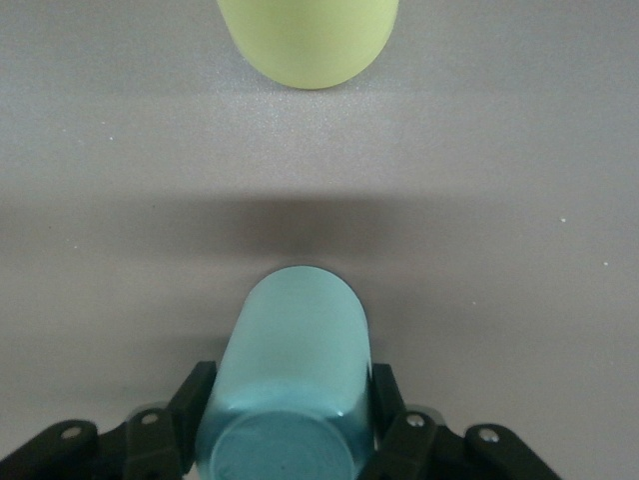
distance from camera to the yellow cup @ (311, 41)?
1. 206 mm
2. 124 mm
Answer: 2
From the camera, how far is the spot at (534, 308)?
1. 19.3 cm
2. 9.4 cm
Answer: 1
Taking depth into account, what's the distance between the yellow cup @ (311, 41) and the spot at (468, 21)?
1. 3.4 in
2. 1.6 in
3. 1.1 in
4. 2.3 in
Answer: 1
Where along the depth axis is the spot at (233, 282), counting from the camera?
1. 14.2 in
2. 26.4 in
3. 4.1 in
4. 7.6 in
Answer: 4
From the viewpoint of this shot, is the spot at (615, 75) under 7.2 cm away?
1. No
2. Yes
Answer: 1
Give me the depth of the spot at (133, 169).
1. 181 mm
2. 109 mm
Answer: 1
